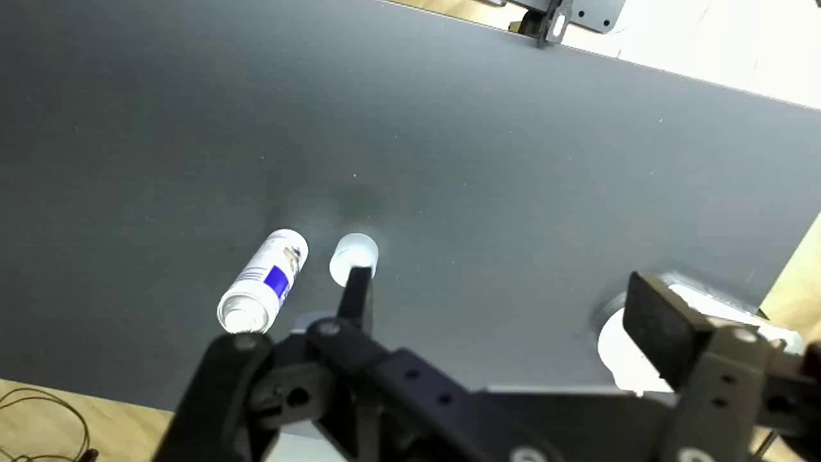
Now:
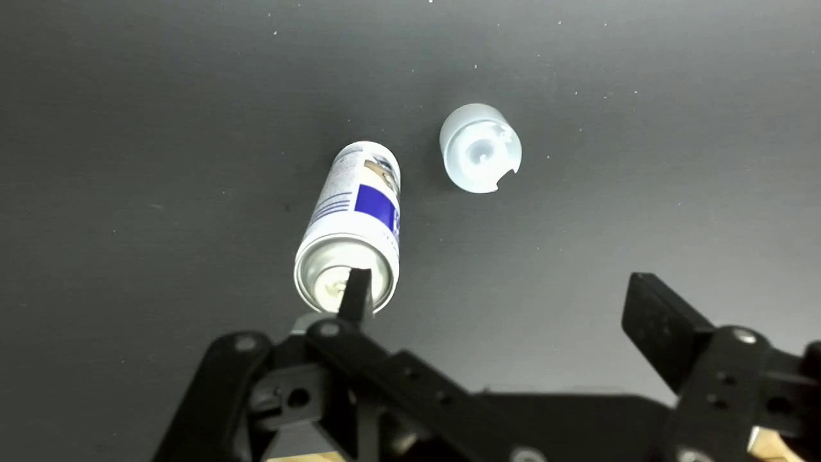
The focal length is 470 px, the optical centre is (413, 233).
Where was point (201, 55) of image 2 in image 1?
[213, 151]
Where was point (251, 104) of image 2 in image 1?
[232, 186]
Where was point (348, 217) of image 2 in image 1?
[257, 285]
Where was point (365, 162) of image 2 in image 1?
[285, 248]
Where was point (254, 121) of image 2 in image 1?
[230, 196]
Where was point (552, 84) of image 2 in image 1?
[410, 241]
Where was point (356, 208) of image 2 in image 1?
[265, 281]
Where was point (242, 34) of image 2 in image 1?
[242, 150]
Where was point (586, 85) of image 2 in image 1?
[428, 248]
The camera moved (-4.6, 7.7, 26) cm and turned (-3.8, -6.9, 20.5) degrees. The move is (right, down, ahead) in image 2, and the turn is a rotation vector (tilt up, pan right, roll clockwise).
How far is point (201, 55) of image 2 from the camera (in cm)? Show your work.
Match in image 1: (213, 151)
Lens distortion: small
With the camera's turn undone = (213, 151) rotated by (3.8, 6.9, -20.5) degrees = (254, 187)
Disparity in y = 187 − 55 = 132 px
Pixels from centre = 187 − 233 = -46 px
Depth = (focal length × move down − pixels from centre × move ahead) ÷ disparity = (470 × 7.7 − (-46) × 26) ÷ 132 = (3619 − (-1196)) ÷ 132 = 4815 ÷ 132 = 36.5 cm
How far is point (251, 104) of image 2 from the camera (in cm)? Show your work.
Match in image 1: (232, 186)
Lens distortion: small
With the camera's turn undone = (232, 186) rotated by (3.8, 6.9, -20.5) degrees = (283, 212)
Disparity in y = 212 − 104 = 108 px
Pixels from centre = 212 − 233 = -21 px
Depth = (focal length × move down − pixels from centre × move ahead) ÷ disparity = (470 × 7.7 − (-21) × 26) ÷ 108 = (3619 − (-546)) ÷ 108 = 4165 ÷ 108 = 38.6 cm
